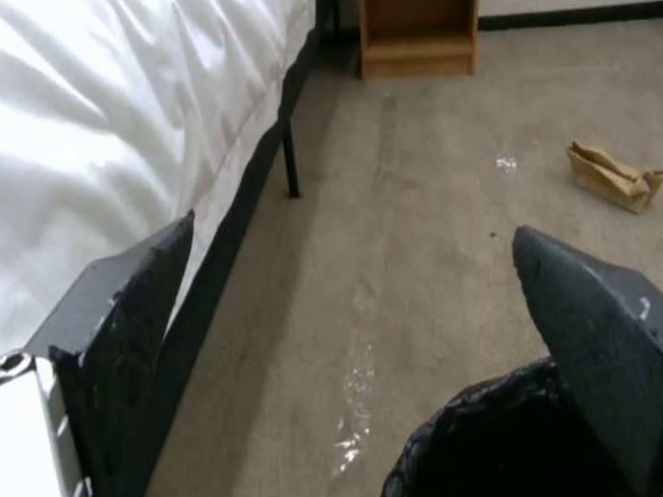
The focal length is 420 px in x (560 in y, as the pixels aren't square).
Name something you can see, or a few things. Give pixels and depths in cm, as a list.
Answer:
- crumpled brown paper bag (613, 177): 90.6 cm

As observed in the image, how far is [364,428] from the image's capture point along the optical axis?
2.083ft

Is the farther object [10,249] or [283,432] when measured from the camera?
[283,432]

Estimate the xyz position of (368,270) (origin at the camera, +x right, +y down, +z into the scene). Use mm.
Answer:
(76, 34, 865)

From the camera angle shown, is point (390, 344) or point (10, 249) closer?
point (10, 249)

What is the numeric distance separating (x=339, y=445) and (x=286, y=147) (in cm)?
57.6

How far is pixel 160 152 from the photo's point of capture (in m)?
0.324

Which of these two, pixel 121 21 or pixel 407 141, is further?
pixel 407 141

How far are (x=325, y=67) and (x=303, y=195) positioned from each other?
75.4 cm

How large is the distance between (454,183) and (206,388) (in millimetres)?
686

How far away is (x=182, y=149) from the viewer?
14.07 inches

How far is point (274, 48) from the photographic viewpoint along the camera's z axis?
554mm

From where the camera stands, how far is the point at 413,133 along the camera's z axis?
123.3 cm

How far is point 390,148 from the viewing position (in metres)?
1.192

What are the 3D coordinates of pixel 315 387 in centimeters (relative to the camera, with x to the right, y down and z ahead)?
(-2.6, 17.2, 69.0)

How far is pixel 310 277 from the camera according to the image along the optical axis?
34.06 inches

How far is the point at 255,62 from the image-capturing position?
50.0cm

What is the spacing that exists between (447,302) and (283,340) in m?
0.308
